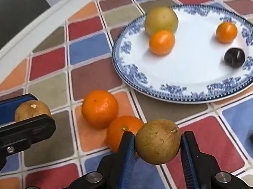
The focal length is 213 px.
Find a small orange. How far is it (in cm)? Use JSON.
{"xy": [162, 42], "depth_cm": 27.5}
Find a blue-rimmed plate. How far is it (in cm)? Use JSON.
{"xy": [190, 90], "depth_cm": 23.4}
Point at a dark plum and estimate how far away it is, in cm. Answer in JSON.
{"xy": [235, 57], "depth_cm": 24.7}
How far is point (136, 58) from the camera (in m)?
0.289
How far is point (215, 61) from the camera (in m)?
0.273
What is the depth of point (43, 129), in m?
0.121
